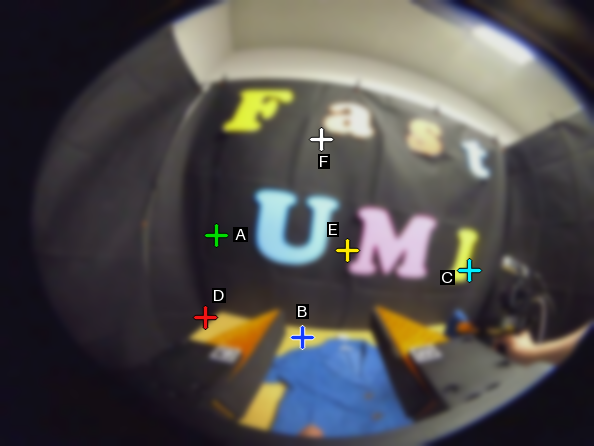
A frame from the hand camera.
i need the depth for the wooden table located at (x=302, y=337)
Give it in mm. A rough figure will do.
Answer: roughly 659 millimeters
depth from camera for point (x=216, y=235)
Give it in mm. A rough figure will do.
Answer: roughly 798 millimeters
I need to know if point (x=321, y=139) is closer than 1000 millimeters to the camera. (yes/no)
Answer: yes
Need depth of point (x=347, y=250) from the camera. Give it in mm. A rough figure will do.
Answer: roughly 765 millimeters
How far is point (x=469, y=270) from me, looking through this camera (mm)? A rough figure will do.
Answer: roughly 701 millimeters
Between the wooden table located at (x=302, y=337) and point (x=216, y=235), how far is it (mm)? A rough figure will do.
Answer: roughly 588 millimeters
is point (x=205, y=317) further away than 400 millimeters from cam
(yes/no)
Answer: yes
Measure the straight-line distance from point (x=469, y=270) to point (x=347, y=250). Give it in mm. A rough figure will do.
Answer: roughly 701 millimeters
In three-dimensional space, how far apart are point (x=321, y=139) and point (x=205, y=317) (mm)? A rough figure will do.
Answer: roughly 1094 millimeters
